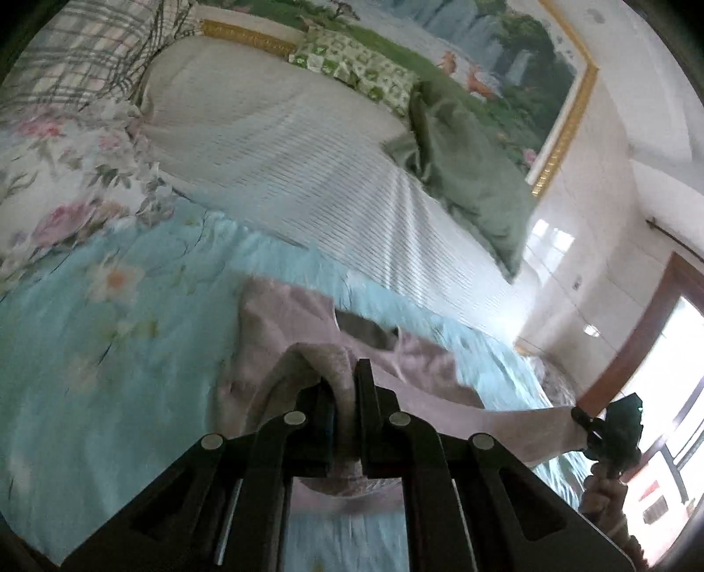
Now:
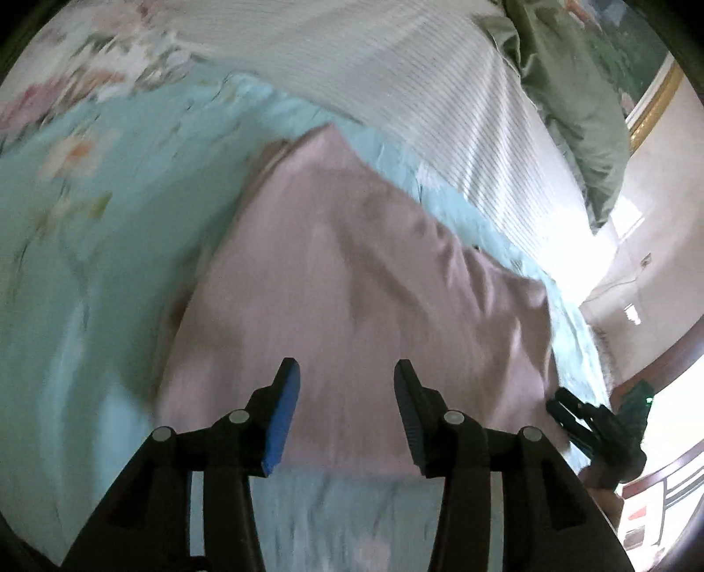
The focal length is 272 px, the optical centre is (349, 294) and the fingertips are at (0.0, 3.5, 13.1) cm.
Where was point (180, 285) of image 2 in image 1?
[220, 381]
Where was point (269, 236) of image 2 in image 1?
[265, 349]
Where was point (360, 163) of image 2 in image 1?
[304, 287]
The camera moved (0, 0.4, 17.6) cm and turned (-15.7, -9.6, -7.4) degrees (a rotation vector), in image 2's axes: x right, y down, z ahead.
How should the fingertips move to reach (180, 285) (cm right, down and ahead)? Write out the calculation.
In image 1: (220, 381)
Lens distortion: large, but it has little effect on this depth
Corrected for the turn = (220, 381) rotated by (15.7, 9.6, 7.4) degrees = (272, 288)
Parallax in x = 272 - 180 = 92 px
Pixels from centre = 272 - 349 = -77 px
Depth = (focal length × move right - pixels from centre × move ahead) / parallax = (272 × 0 - (-77) × 17.6) / 92 = (0 - (-1355.2)) / 92 = 1355.2 / 92 = 14.7 cm
Right of the camera ≈ -10.6 cm
Down from the camera ≈ -0.6 cm
Offset = (right, down, depth) - fingertips = (-10.6, -0.6, 14.7) - (0.0, 3.5, 13.1) = (-10.6, -4.1, 1.6) cm
Between the fingers? no
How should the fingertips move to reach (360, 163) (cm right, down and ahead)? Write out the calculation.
In image 1: (304, 287)
Lens distortion: too large to triangulate
Depth ≈ 30.8 cm
Right of the camera ≈ 1.4 cm
Down from the camera ≈ -16.3 cm
Offset = (right, down, depth) - fingertips = (1.4, -16.3, 30.8) - (0.0, 3.5, 13.1) = (1.4, -19.8, 17.7) cm
Between the fingers? no
